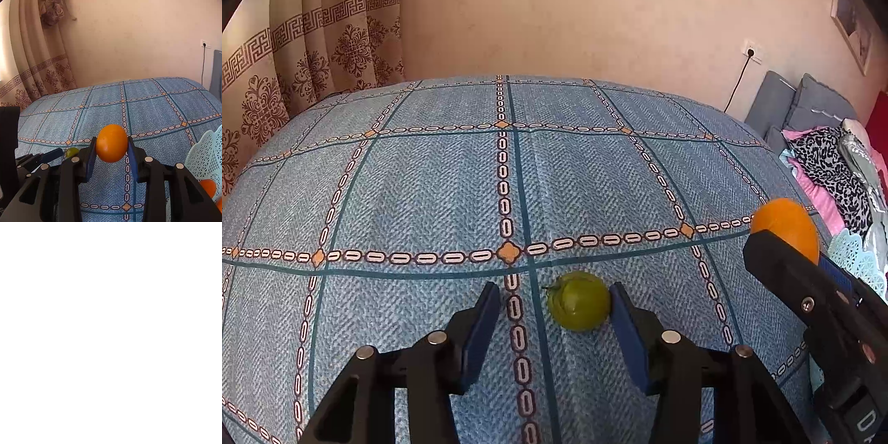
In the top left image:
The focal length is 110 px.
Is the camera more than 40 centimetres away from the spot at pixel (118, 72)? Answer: Yes.
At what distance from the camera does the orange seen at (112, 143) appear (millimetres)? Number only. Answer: 100
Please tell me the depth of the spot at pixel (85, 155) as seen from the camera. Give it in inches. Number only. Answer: 3.4
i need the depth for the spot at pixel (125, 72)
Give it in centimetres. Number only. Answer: 99.8
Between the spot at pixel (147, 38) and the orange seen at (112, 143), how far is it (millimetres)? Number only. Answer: 1025
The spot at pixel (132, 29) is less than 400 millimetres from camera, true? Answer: No.
